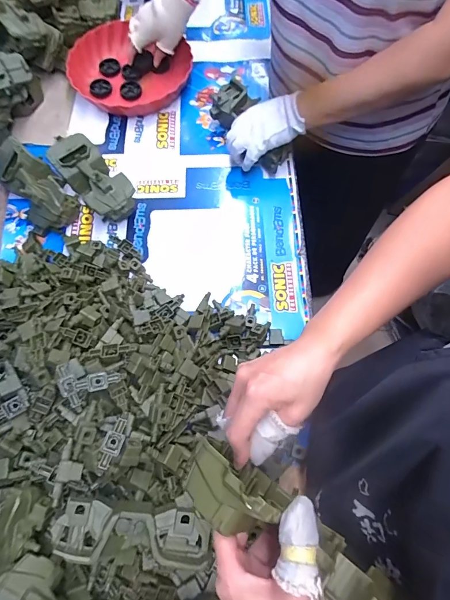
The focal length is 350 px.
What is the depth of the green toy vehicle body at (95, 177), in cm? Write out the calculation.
Edge pixels: (56, 140), (129, 215)
Real size ≈ 17.9 cm
Apparent size = sqrt((129 - 56)^2 + (215 - 140)^2) = 105 px
Distance from the camera = focal length * real size / apparent size = 350 * 17.9 / 105 = 59.7 cm
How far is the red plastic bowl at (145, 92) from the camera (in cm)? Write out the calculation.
Edge pixels: (65, 66), (192, 66)
Real size ≈ 26.1 cm
Apparent size = 192 - 65 = 127 px
Distance from the camera = focal length * real size / apparent size = 350 * 26.1 / 127 = 71.9 cm
